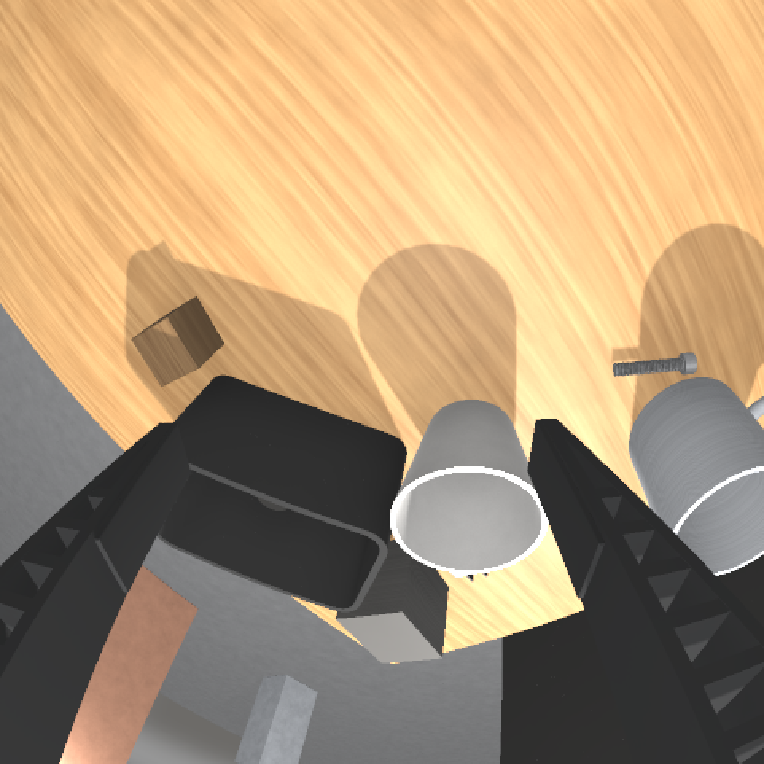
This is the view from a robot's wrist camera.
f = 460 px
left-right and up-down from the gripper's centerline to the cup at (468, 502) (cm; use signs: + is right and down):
(5.6, 12.0)
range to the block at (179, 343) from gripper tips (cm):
17.1
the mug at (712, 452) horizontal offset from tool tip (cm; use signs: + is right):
16.6
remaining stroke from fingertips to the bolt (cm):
11.5
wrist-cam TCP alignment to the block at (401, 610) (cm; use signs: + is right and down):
(1.4, 19.1)
